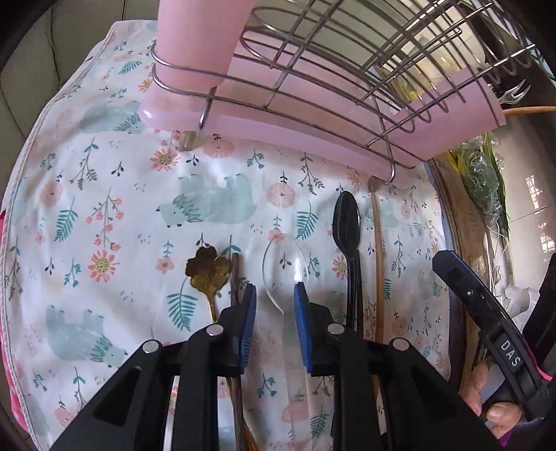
At which pixel can you see a dark chopstick, and how far away, in centimeters?
=> <235, 274>, 13 centimetres
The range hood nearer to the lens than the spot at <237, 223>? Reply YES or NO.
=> Range hood not visible
How far from the camera would you say the spot at <351, 129> is in centimeters? A rough figure will do.
=> 16
Where in the image do you see the gold flower-headed spoon, and how far from the camera (in centimeters)?
=> <207, 269>, 12 centimetres
Not the pixel distance, the real one: how far is the spot at <415, 304> from the black spoon at <346, 222> in centimeters? A rough figure will do.
=> 14
